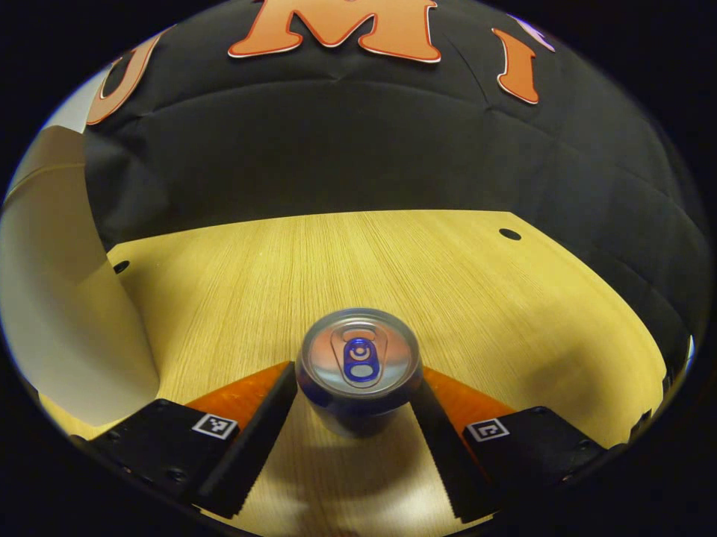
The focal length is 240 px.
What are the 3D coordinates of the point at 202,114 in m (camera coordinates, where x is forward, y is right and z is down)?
(0.275, -0.280, -0.323)

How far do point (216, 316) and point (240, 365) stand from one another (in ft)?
0.289

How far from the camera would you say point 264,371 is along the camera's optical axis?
0.411 feet

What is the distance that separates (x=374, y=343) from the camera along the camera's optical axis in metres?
0.111

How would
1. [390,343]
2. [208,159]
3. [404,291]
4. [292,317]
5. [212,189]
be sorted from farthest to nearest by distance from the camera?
[212,189]
[208,159]
[404,291]
[292,317]
[390,343]

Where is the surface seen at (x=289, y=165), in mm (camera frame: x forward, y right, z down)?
(408, -131, -227)

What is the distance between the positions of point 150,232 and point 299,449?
58.3 centimetres

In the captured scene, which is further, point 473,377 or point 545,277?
point 545,277

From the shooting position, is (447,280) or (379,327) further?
(447,280)

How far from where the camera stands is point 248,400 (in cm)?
8.9

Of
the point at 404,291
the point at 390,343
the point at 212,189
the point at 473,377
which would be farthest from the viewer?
the point at 212,189

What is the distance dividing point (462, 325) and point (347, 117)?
432 mm

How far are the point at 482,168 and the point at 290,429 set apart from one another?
2.195 ft

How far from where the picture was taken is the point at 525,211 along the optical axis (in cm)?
61.9

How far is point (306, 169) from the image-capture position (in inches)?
16.66

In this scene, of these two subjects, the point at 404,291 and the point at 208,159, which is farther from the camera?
the point at 208,159

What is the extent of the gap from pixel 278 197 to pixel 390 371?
45.0cm

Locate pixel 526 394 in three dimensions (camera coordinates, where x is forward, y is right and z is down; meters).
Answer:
(0.168, 0.177, 0.148)

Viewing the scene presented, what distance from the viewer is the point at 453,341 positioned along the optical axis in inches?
9.29

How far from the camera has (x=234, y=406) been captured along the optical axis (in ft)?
0.267

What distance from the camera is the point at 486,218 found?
0.544m

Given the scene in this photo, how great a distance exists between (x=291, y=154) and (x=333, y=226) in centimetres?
18.2

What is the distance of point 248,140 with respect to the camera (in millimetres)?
347
